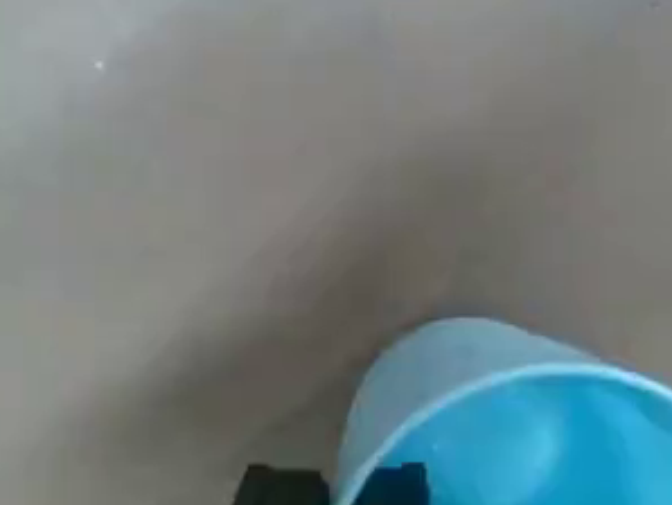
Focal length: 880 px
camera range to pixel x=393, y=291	217 mm
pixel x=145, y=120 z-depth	204 mm
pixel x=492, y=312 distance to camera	220 mm
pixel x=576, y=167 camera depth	213 mm
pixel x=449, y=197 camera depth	213 mm
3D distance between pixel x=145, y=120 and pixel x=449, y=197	74 mm
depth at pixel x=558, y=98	209 mm
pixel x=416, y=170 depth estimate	211 mm
